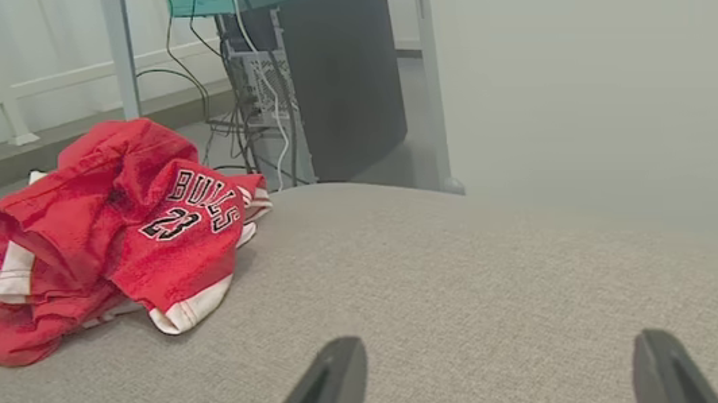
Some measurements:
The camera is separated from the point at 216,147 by 99 inches.
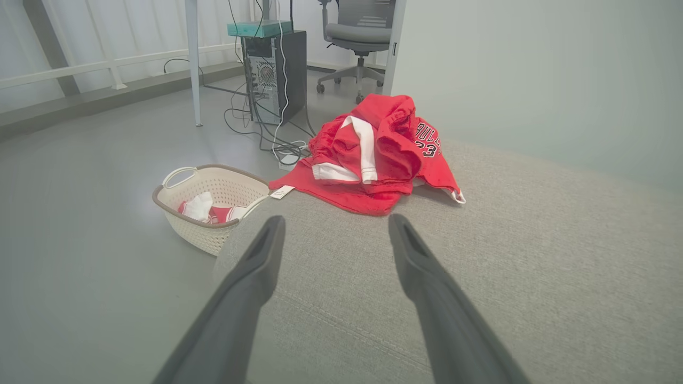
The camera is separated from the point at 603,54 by 23 inches.
